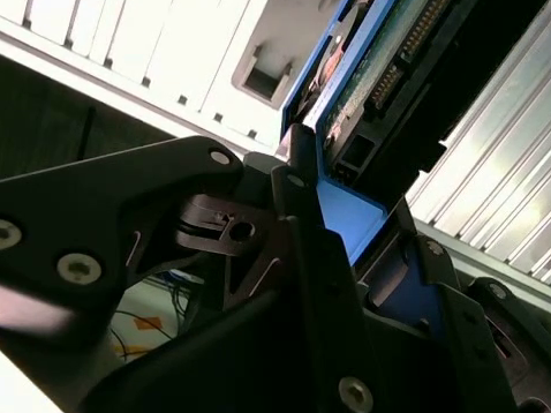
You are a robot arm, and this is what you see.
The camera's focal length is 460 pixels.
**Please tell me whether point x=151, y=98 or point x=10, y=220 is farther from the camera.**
Point x=151, y=98.

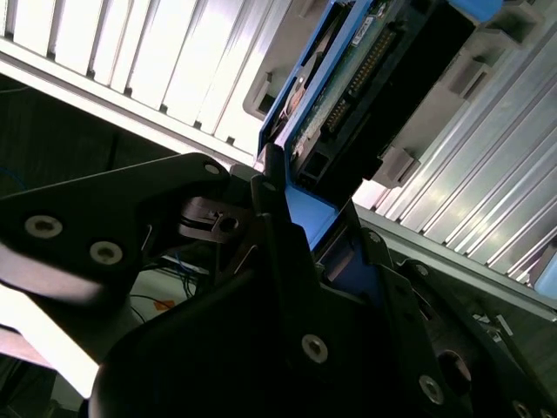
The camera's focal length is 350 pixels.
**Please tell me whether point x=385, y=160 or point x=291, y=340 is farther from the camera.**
Point x=385, y=160.

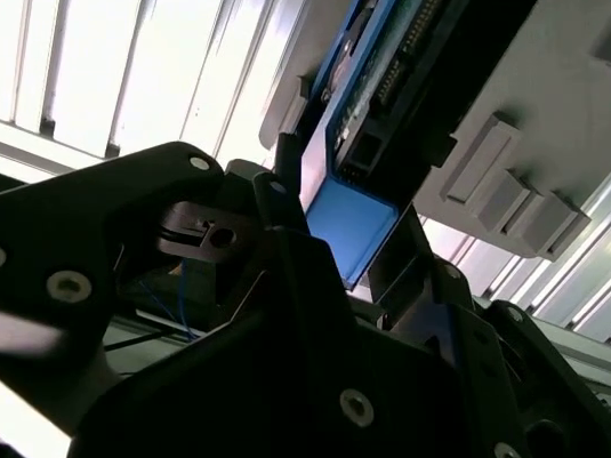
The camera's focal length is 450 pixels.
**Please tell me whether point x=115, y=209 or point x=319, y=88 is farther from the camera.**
Point x=319, y=88.

